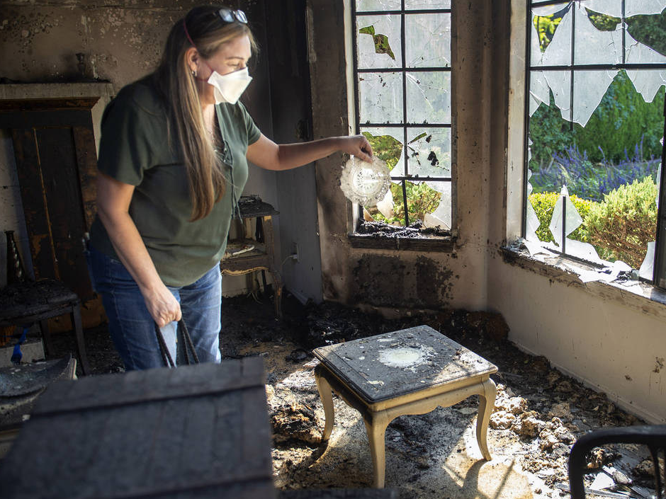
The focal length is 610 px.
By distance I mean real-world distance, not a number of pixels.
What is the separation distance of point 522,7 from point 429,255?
5.00 feet

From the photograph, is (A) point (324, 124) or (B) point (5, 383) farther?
(A) point (324, 124)

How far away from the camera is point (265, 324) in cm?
439

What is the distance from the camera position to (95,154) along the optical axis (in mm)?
4122

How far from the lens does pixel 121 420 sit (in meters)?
1.08

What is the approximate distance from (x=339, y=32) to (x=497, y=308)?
1.96 m

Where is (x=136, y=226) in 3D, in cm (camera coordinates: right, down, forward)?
(-57, -7, 176)

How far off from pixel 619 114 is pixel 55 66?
675 cm

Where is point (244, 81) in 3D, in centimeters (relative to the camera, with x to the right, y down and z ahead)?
(-27, -51, 186)

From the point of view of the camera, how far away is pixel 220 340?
4164 millimetres

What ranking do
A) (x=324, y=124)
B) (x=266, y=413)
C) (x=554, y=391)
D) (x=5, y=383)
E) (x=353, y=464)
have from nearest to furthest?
(x=266, y=413), (x=5, y=383), (x=353, y=464), (x=554, y=391), (x=324, y=124)

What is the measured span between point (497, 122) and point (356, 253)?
1.23 m

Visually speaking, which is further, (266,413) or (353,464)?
(353,464)

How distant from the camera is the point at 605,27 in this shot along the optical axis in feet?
16.4

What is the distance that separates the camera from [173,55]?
1682 mm

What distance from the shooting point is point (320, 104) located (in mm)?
3856

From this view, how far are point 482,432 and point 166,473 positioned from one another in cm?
189

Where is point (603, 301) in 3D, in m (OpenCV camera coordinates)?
(1.33, 0.26, 2.96)

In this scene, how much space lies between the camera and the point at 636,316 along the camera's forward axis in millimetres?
2777

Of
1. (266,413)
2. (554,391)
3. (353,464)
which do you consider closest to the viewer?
(266,413)

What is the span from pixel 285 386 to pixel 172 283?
1720 millimetres

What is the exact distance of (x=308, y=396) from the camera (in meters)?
3.31
